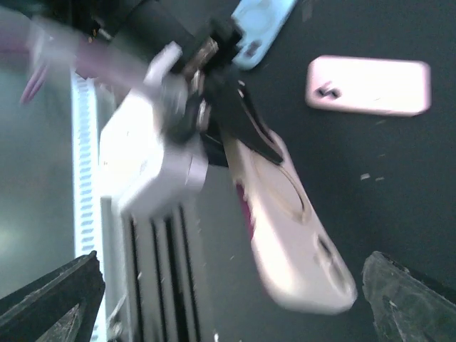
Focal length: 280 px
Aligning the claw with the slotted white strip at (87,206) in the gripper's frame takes 199 mm to the left and 141 mm down.
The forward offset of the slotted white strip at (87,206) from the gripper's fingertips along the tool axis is 252 mm.
